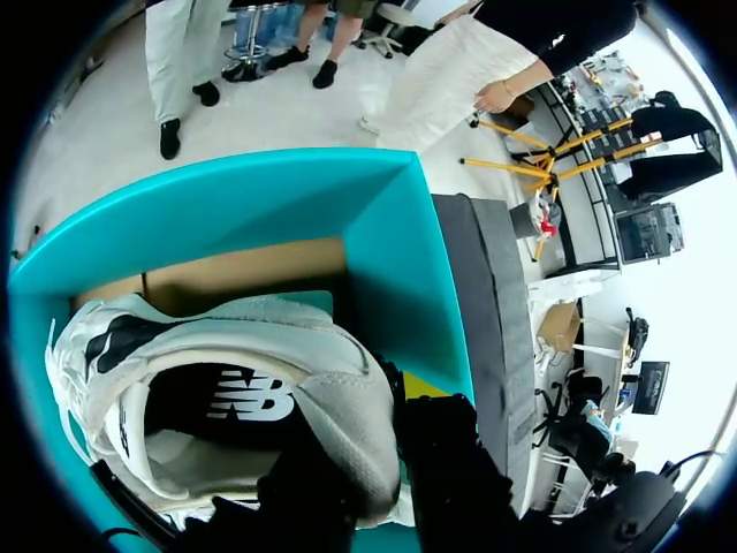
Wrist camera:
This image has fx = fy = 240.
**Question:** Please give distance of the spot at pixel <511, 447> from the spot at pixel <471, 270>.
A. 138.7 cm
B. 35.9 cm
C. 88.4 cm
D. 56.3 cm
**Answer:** B

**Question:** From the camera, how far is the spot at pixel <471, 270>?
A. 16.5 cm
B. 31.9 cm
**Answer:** B

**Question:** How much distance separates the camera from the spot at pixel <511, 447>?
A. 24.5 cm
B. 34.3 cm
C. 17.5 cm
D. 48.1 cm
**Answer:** B

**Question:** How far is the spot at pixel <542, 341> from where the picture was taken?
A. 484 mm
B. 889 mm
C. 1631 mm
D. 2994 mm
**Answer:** C

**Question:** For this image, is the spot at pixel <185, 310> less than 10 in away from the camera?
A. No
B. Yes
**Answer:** B

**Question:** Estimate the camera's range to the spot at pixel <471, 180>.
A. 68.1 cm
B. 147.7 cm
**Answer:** B

